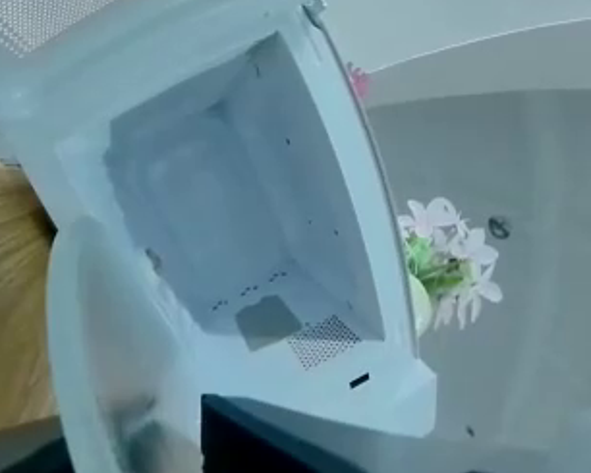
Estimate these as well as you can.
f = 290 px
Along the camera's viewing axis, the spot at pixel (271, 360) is 30.0 cm out.
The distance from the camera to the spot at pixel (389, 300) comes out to 26.7 cm.
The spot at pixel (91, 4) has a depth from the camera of 7.9 cm.
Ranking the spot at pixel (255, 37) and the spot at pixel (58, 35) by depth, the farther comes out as the spot at pixel (255, 37).
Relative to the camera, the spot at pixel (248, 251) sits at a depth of 45.3 cm.
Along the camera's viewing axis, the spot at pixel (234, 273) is 45.3 cm out.
